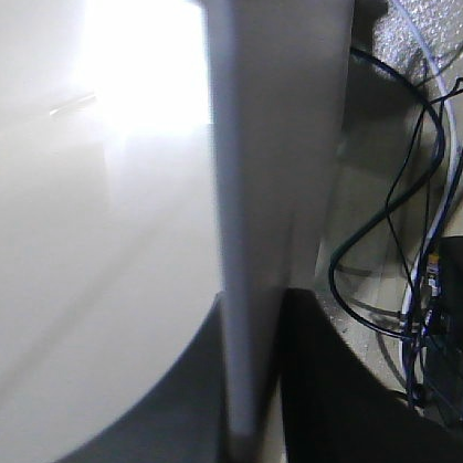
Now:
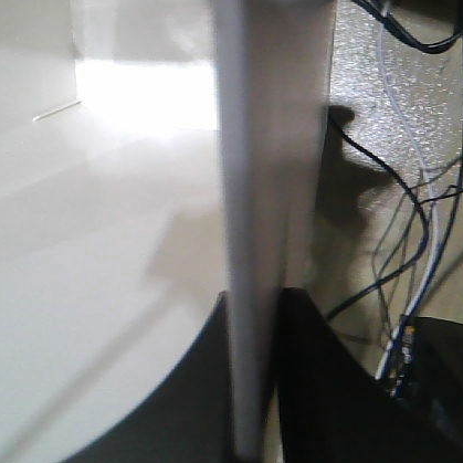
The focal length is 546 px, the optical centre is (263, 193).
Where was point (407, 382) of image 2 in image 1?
[438, 316]
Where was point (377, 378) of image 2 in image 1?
[403, 315]
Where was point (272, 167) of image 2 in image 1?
moved
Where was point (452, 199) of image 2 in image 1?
out of view
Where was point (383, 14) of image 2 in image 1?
out of view
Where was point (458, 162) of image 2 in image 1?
out of view
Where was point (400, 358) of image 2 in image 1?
[427, 289]
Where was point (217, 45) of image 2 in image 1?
moved
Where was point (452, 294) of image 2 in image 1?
out of view
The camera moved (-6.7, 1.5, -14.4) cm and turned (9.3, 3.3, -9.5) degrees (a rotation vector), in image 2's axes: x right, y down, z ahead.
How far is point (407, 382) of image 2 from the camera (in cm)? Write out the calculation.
Match in image 1: (438, 316)
Lens distortion: small
With the camera's turn undone = (438, 316) rotated by (-9.3, -3.3, 9.5) degrees = (382, 437)
Shift in y = 437 - 382 = 55 px
Pixels from centre = 437 - 193 = 244 px
Depth = (focal length · move down - pixels from centre · move ahead) / shift = (546 · 1.5 - 244 · (-14.4)) / 55 = (819 - (-3513.6)) / 55 = 4332.6 / 55 = 78.8 cm
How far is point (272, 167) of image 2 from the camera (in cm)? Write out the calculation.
Match in image 1: it moved, so can't triangulate
Depth by eye ≈ 10.5 cm
